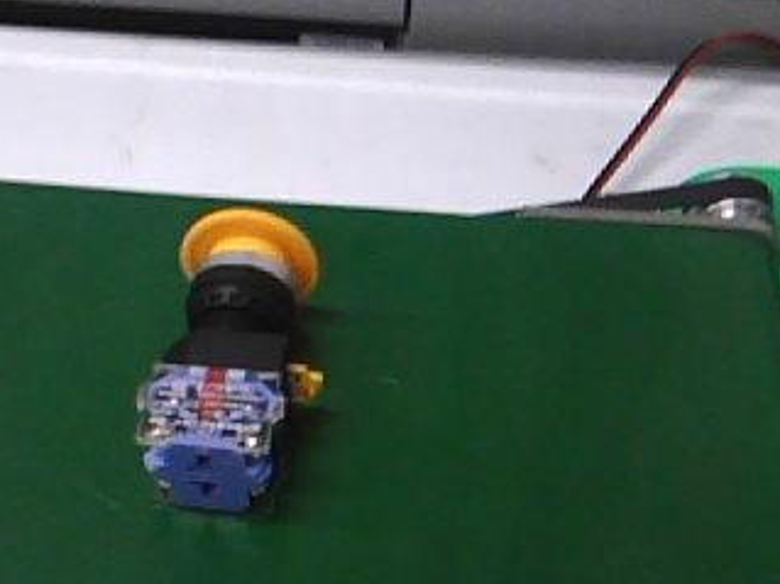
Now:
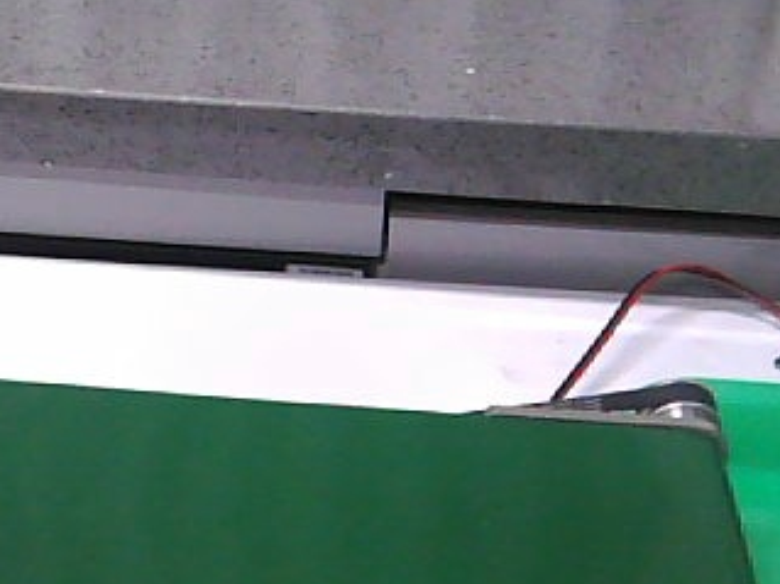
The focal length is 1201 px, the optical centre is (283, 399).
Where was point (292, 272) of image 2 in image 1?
[305, 44]
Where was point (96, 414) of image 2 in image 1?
[88, 215]
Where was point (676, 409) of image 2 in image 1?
[728, 207]
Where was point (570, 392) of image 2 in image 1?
[608, 184]
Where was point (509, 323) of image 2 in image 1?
[544, 102]
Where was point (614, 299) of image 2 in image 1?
[663, 73]
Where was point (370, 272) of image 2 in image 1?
[392, 43]
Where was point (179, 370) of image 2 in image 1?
[182, 157]
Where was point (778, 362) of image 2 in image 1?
out of view
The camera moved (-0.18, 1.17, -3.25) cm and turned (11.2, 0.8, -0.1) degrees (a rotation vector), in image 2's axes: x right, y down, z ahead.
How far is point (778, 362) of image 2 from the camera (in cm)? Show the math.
Same point in image 1: out of view, so can't triangulate
Estimated depth ≈ 53.6 cm
